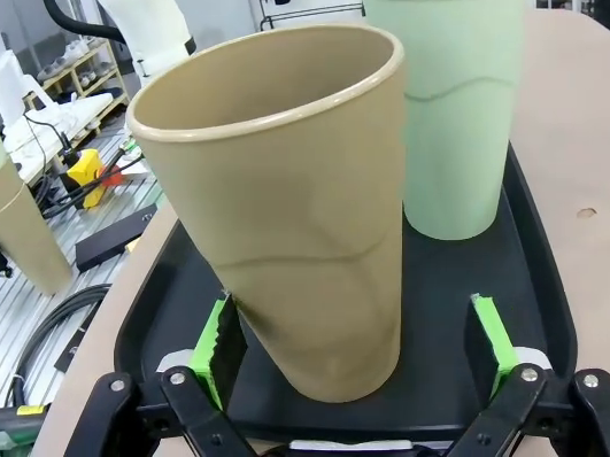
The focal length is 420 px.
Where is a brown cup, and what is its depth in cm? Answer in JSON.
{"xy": [268, 136], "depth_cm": 8.6}
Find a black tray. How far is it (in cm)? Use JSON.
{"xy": [426, 402], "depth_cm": 18.0}
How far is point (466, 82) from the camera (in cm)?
18.9
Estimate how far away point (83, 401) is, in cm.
20.1
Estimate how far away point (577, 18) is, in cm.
63.4
